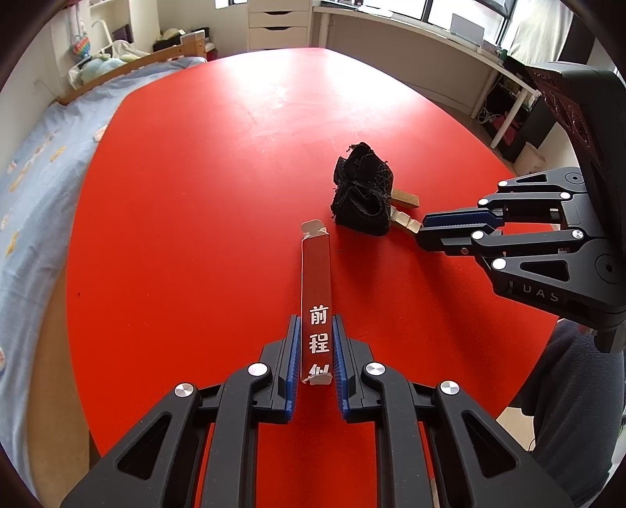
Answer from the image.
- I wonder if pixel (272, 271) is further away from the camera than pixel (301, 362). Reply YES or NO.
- YES.
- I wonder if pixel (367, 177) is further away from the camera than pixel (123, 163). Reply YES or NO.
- NO.
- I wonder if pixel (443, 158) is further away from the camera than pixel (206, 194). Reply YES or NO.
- YES.
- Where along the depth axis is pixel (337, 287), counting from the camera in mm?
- 145 mm.
